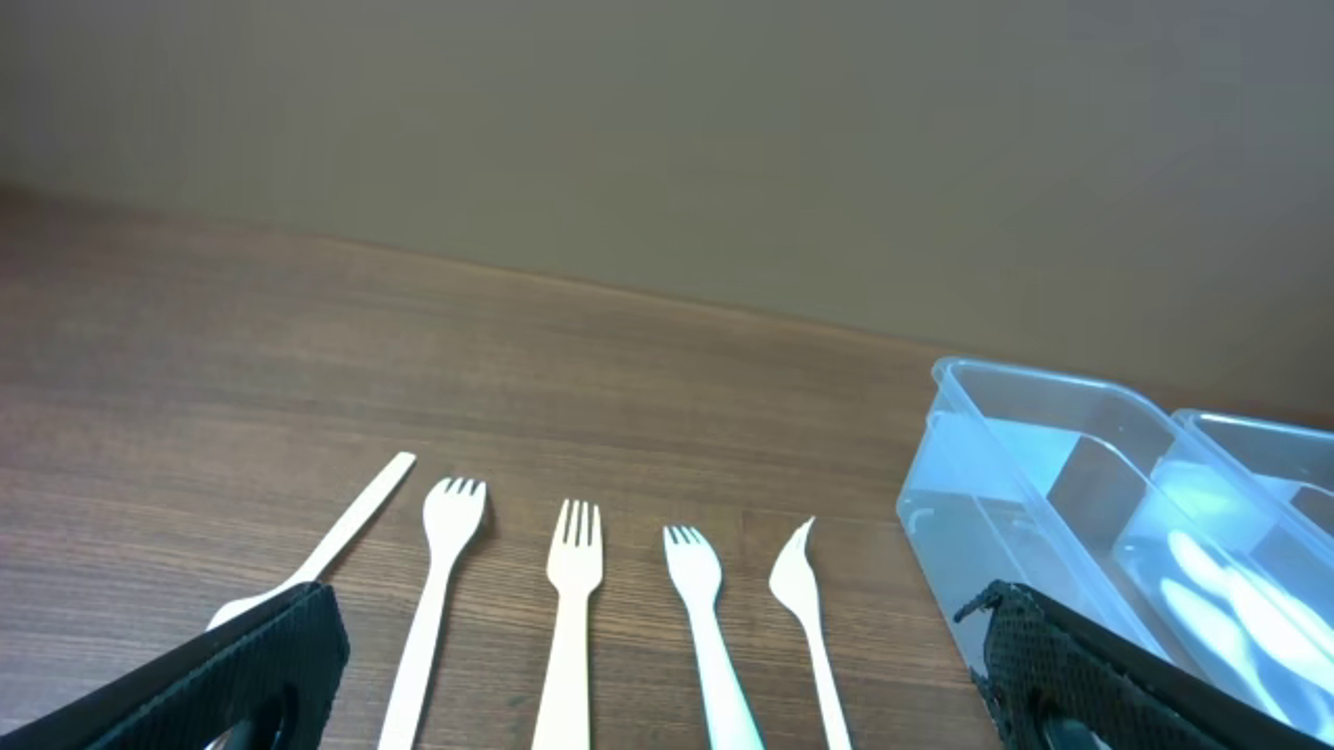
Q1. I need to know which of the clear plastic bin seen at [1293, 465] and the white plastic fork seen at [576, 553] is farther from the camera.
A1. clear plastic bin

